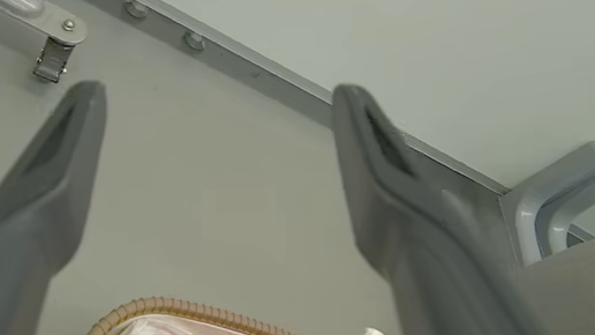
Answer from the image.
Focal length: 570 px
[INFO] camera depth of the point at (571, 105): 842 millimeters
[INFO] the point at (35, 261) depth estimate: 75 millimeters
[INFO] closest to lens, the point at (78, 128) or the point at (544, 110): the point at (78, 128)
[INFO] measured depth of the point at (150, 165): 672 millimeters
[INFO] spatial distance the point at (153, 74) to the point at (266, 154): 193 millimeters
[INFO] measured depth of the point at (266, 154): 801 millimeters
[INFO] the point at (153, 74) depth: 749 millimeters
[INFO] real distance the point at (78, 128) to the point at (150, 165): 599 millimeters
